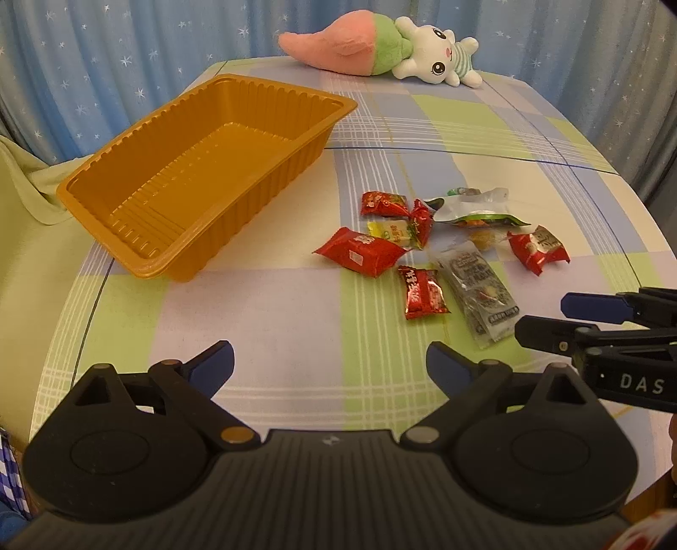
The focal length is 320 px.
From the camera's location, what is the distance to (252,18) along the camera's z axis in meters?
0.565

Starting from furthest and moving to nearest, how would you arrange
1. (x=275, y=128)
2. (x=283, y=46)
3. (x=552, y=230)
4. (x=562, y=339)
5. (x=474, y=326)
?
(x=283, y=46), (x=275, y=128), (x=552, y=230), (x=474, y=326), (x=562, y=339)

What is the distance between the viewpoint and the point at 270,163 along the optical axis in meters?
0.237

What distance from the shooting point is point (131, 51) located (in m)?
0.557

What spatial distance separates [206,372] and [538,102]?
0.785 meters

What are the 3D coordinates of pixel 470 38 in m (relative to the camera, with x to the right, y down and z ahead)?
(0.281, -0.463, 0.463)

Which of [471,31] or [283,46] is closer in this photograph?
[283,46]

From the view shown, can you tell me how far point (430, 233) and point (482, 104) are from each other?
0.371m

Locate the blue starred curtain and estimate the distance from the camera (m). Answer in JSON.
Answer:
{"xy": [127, 55], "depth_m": 0.562}

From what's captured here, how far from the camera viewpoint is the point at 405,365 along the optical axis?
0.209 meters

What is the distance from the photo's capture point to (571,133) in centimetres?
44.6

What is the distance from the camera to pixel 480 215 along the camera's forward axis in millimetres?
269

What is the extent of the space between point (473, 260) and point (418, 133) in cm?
23.0

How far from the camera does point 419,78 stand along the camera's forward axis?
52.3 cm

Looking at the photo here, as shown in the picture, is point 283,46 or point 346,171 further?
point 283,46

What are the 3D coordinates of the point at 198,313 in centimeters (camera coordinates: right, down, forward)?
(-10.3, 3.5, 23.0)

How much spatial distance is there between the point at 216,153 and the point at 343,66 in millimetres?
307

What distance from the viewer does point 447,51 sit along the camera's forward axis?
1.485 feet
